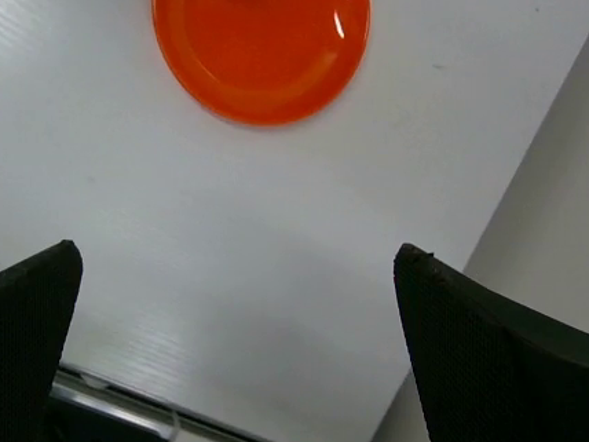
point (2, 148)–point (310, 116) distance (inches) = 8.2
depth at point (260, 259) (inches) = 15.7
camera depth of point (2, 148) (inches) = 12.7
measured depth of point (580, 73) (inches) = 18.1
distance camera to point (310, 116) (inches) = 15.3
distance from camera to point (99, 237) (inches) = 14.0
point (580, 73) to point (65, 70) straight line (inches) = 16.1
